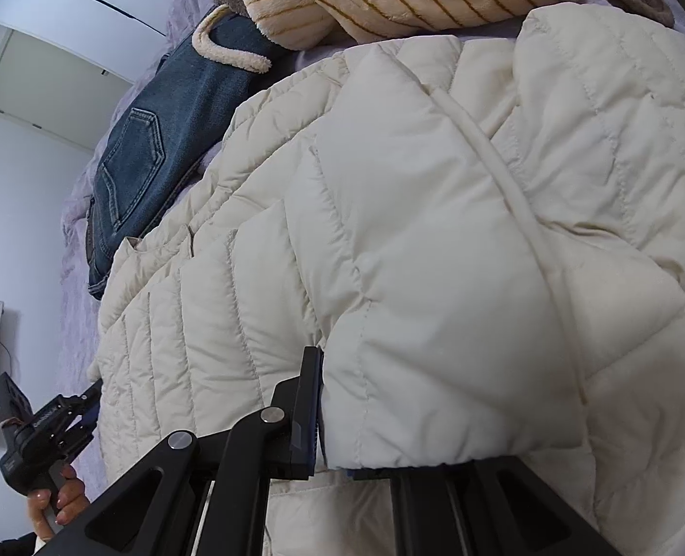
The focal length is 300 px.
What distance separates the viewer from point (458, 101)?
0.111 m

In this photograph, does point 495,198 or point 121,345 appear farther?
point 121,345

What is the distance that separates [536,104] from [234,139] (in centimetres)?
17.7

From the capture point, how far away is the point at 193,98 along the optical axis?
0.783ft

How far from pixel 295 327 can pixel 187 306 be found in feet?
0.280

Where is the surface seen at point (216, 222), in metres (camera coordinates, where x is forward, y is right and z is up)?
(0.174, -0.078, 0.035)

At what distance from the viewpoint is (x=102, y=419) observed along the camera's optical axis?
20.4 cm

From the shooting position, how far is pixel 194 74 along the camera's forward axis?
233mm

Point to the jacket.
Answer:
[432, 241]

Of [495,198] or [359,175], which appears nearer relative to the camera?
[495,198]

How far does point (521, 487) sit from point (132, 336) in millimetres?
243

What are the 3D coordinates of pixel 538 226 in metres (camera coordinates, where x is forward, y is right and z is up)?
(0.079, 0.062, 0.016)

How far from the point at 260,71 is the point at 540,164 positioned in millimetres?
239

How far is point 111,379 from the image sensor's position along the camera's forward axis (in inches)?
7.67

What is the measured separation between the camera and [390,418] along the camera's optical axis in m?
0.067

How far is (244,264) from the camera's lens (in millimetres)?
136

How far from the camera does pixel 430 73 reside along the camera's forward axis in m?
0.123

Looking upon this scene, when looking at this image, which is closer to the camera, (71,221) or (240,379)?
(240,379)
